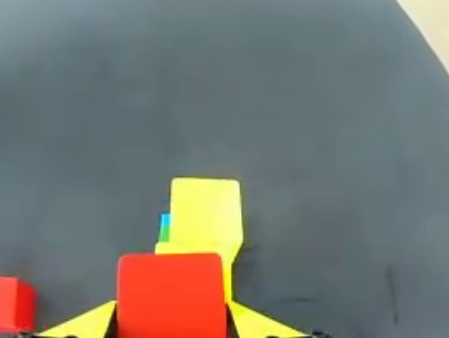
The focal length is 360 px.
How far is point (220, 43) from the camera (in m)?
0.344
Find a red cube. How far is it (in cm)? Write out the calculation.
Position in the image: (171, 299)
Edges: (117, 305), (225, 305)
Size in the image = 225 - 117 = 108 px
True size ~ 3.1 cm
Distance from the camera = focal length * true size / size in the image = 360 * 3.1 / 108 = 10.3 cm
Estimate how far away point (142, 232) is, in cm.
23.6
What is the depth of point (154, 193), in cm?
25.2
